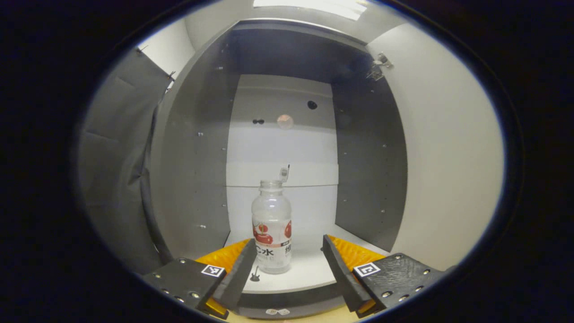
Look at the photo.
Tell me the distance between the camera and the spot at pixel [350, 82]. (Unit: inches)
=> roughly 14.3 inches
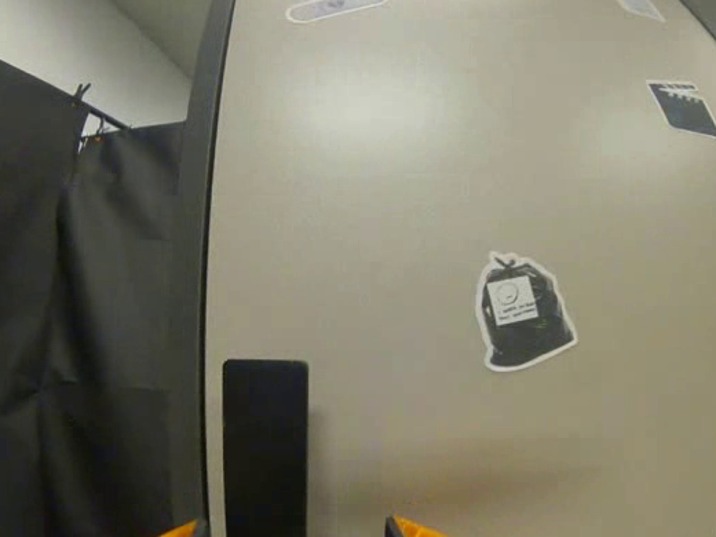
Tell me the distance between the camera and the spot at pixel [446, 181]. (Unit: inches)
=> roughly 7.3 inches
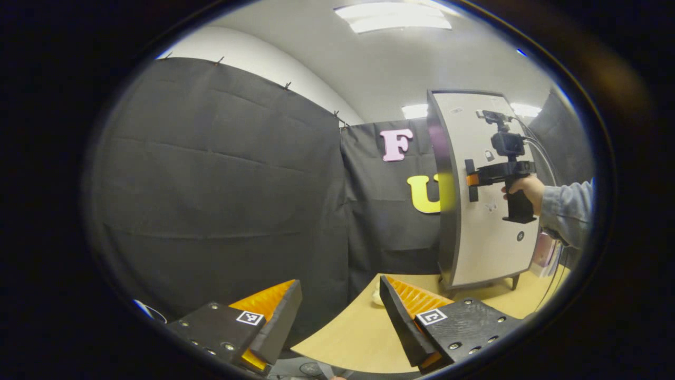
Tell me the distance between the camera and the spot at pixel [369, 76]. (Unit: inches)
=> roughly 81.0 inches
